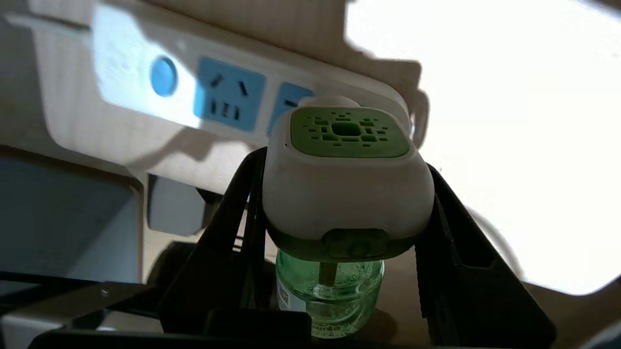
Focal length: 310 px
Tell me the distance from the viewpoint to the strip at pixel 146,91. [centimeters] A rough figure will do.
18 cm
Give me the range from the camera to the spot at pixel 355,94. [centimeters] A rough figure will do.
19 cm
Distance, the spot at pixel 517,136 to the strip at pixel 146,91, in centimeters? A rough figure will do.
24 cm
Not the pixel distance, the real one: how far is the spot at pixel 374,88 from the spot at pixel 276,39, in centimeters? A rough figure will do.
7 cm
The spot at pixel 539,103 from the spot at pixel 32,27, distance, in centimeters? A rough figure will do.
32 cm
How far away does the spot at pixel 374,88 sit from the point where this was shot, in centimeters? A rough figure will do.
19 cm
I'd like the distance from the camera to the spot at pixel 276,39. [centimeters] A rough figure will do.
19 cm
